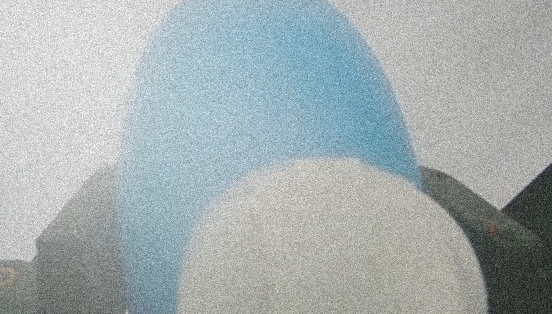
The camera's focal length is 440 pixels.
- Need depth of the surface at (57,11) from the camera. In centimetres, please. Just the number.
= 20.7
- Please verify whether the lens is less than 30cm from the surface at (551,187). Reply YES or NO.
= NO
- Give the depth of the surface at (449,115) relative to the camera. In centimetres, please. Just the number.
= 25.5
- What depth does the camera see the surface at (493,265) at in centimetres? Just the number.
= 7.7
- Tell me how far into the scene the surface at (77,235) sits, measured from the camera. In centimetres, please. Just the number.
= 6.8
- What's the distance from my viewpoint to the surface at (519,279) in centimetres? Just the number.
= 7.7
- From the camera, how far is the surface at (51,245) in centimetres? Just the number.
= 6.6
